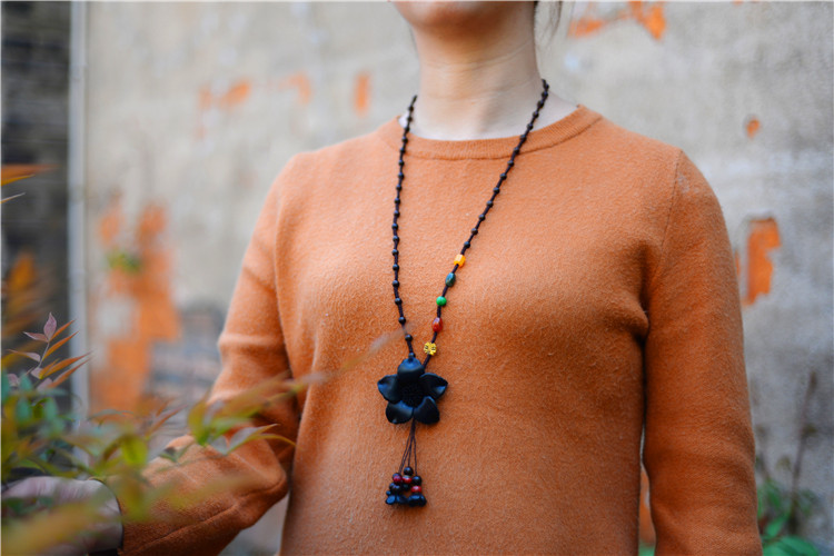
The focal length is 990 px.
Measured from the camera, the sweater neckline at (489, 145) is 100.5 cm away.
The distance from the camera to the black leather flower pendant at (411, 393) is 92.4 cm.
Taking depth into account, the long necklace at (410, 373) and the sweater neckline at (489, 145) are 25.3 cm apart.
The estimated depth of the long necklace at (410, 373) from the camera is 91.4 cm.
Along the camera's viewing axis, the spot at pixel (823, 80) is 117.7 cm out.
